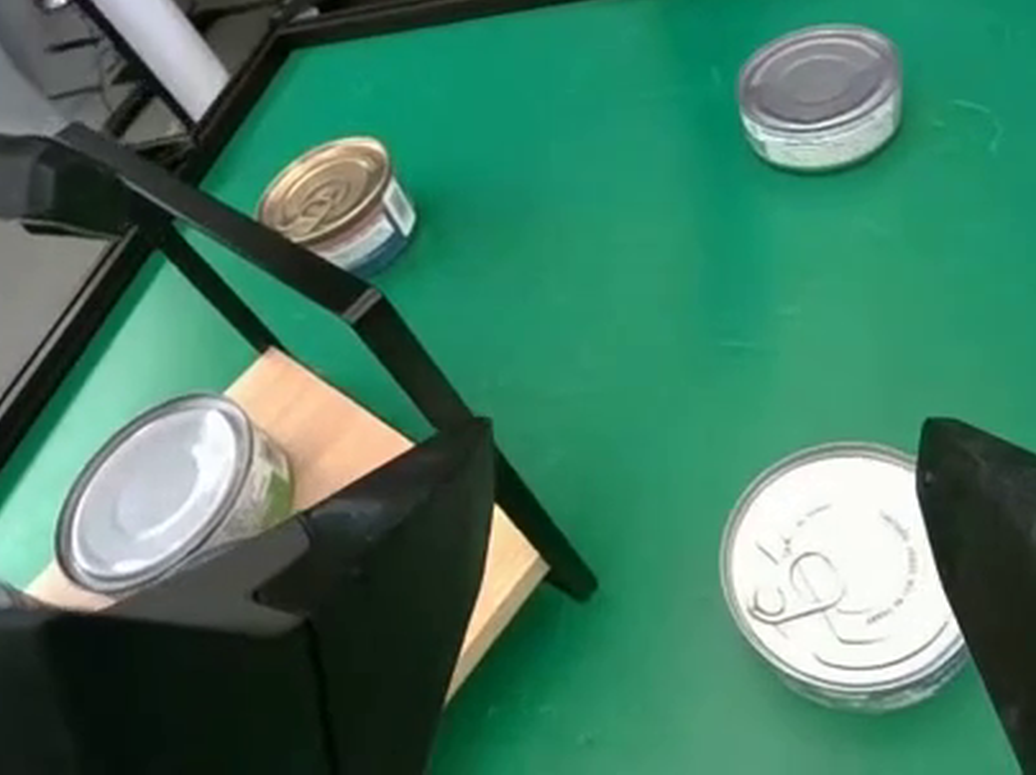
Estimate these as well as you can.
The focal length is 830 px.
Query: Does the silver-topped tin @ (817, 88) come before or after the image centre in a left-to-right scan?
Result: after
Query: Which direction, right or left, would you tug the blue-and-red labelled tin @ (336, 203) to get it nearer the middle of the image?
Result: right
